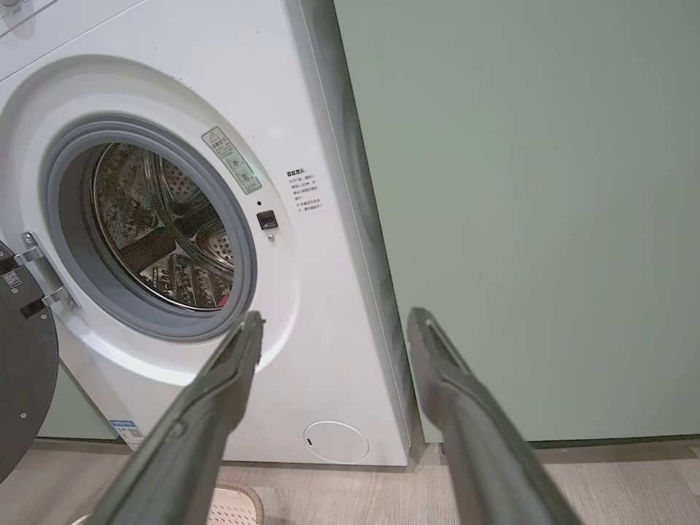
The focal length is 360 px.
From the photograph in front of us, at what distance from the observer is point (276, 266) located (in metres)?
0.474

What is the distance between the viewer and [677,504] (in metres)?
0.494

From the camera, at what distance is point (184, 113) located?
0.395 metres

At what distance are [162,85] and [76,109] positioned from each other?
13.1cm

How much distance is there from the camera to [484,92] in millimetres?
339

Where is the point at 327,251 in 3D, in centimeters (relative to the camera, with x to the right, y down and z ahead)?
(-2.8, -1.2, 42.9)

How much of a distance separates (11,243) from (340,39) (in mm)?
576

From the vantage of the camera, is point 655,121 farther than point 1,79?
No

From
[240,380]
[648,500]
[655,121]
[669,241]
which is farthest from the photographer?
[648,500]

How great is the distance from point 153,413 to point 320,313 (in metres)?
0.437

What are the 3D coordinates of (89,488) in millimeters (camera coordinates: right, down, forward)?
(-573, 498, 733)

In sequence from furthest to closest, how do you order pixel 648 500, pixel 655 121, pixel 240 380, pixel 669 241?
1. pixel 648 500
2. pixel 669 241
3. pixel 655 121
4. pixel 240 380

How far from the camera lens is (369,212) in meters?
0.422

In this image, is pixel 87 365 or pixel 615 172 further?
pixel 87 365

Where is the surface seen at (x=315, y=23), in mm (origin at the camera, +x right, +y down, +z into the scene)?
(-34, -231, 340)

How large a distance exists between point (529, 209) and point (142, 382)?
664mm

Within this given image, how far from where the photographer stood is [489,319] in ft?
1.475

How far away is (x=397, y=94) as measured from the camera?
0.347m

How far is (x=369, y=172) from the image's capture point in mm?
401

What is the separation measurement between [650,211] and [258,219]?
1.399ft

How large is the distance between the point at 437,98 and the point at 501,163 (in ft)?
0.302

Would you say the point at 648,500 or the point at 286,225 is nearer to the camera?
the point at 286,225

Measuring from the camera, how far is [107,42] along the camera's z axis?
1.166 ft
